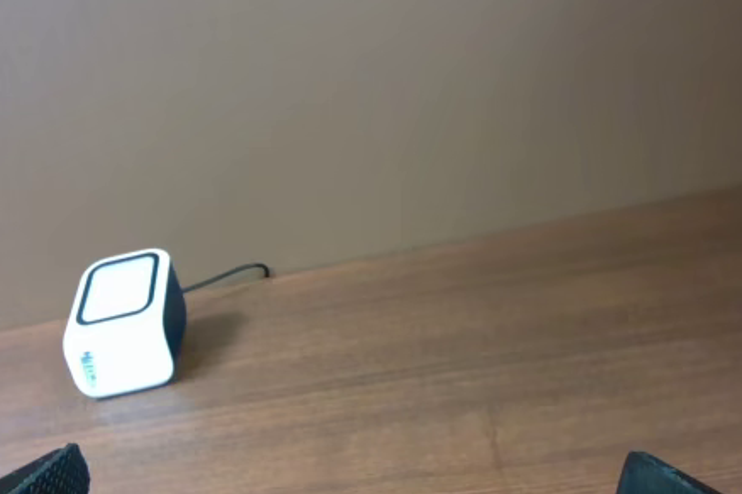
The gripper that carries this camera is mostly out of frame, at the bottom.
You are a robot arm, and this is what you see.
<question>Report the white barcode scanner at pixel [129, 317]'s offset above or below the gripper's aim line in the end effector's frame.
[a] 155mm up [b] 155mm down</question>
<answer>b</answer>
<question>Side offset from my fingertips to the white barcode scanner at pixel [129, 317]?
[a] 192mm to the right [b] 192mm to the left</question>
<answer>b</answer>
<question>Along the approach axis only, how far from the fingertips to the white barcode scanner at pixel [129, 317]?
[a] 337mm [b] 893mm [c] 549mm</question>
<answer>a</answer>
